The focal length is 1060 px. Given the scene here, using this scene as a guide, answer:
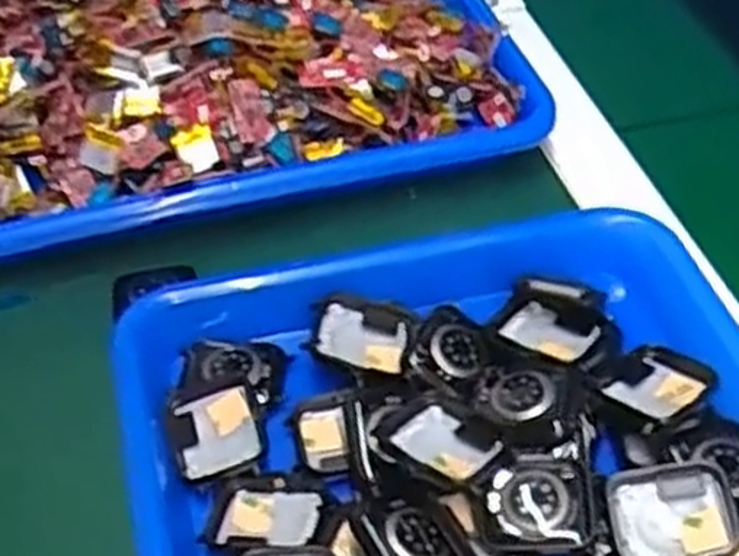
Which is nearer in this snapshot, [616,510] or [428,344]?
[616,510]

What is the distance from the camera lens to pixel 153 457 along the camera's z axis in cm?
41.4

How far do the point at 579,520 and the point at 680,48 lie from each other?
50.5 centimetres

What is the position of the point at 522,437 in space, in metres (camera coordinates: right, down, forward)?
(0.057, 0.060, 0.394)

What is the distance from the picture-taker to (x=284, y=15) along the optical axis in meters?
0.53

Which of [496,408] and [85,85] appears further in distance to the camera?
[85,85]

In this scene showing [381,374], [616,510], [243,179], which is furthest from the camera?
[243,179]

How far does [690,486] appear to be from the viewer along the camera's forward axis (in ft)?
1.25

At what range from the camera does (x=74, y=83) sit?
0.52m

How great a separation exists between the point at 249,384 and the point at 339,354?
39 millimetres

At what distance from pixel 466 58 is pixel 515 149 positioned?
6.3cm

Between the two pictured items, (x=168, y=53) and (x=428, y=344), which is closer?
(x=428, y=344)

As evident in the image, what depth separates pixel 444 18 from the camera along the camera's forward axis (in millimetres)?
554

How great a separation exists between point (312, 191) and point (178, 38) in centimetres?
10.2

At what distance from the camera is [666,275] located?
478 millimetres

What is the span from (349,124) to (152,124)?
0.10 m

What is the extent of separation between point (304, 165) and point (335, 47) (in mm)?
66

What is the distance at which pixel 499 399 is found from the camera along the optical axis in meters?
0.41

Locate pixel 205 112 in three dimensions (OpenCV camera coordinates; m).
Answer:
(-0.078, -0.078, 0.507)

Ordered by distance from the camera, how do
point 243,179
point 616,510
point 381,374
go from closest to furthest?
point 616,510 → point 381,374 → point 243,179

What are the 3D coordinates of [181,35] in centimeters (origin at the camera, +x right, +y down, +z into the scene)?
(-9.2, -11.8, 52.3)

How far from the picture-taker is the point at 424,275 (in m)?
0.47

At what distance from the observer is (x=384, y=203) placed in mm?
537
